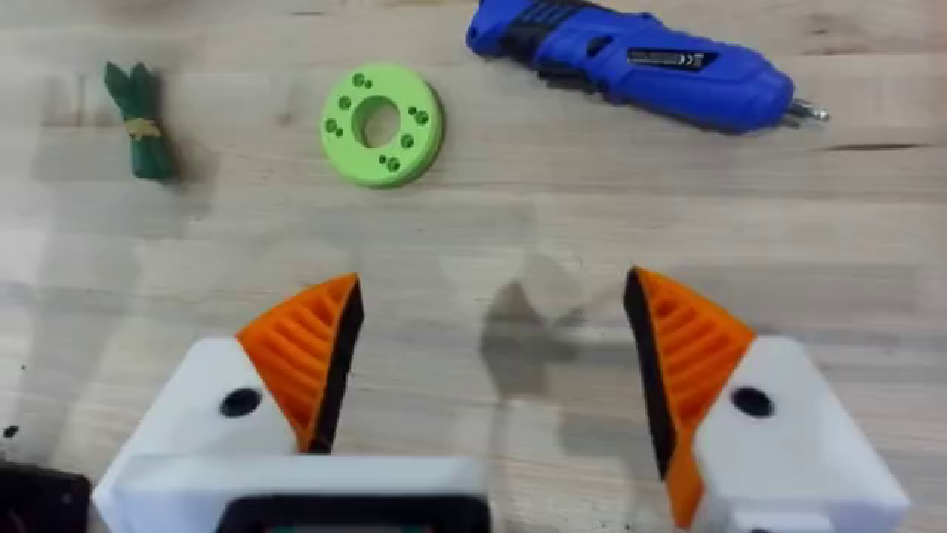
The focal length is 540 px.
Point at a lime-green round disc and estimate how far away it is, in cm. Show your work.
Location: (386, 165)
Opposite edges: (320, 125), (443, 125)
Apparent size = 443 − 320 = 123 px
True size ≈ 9.3 cm
Distance = focal length × true size / apparent size = 540 × 9.3 / 123 = 40.8 cm
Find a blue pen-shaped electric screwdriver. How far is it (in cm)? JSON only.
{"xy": [602, 51], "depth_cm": 33.0}
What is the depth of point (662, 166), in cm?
35.8
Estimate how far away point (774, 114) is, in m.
0.314
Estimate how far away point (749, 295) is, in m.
0.340
